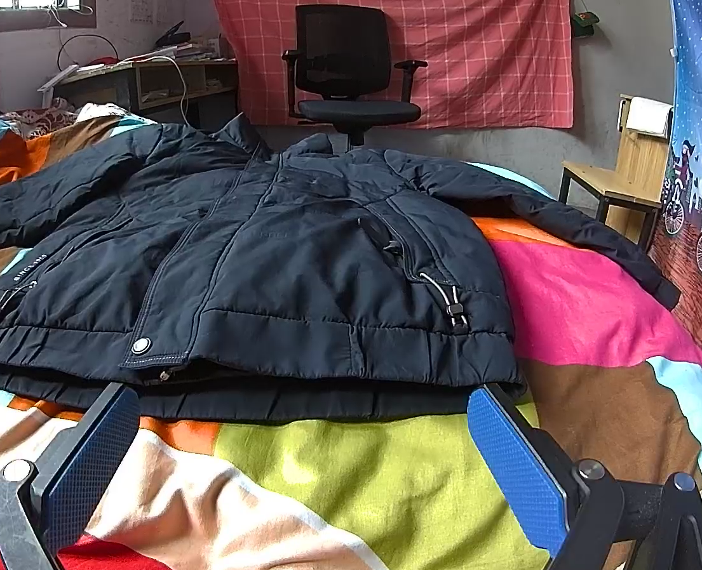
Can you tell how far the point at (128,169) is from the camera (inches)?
22 in
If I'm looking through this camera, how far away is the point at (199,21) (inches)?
63 in
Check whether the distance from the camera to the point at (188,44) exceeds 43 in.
yes
